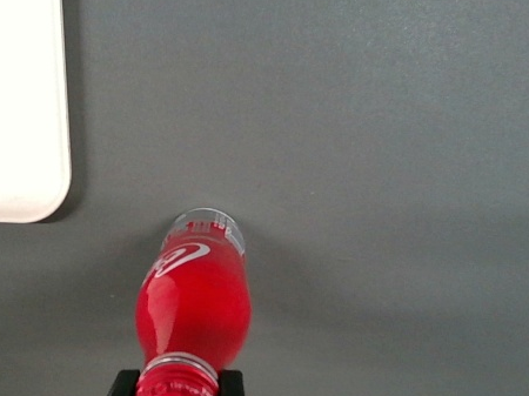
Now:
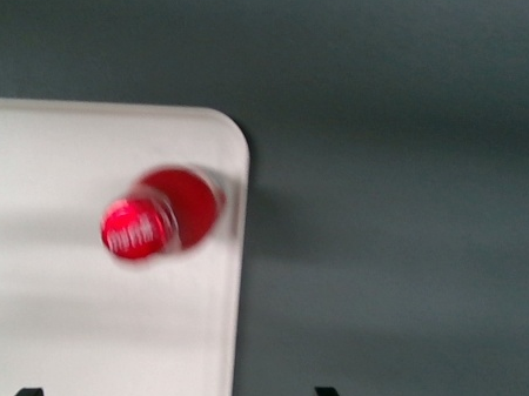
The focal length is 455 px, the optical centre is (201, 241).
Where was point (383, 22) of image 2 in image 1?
out of view
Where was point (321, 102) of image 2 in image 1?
out of view
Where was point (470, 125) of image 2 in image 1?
out of view
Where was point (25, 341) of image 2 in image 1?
out of view
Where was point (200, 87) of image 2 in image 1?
out of view
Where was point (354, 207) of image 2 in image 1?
out of view
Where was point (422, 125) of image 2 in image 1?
out of view
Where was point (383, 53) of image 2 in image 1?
out of view
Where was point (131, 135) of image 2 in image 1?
out of view
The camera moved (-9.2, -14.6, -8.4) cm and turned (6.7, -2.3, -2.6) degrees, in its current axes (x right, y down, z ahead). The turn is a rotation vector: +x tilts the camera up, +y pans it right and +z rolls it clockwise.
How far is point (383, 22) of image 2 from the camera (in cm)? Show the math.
Match in image 1: out of view, so can't triangulate
Estimated depth ≈ 32.6 cm
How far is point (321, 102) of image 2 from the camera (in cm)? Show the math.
Match in image 1: out of view, so can't triangulate
Estimated depth ≈ 33.8 cm
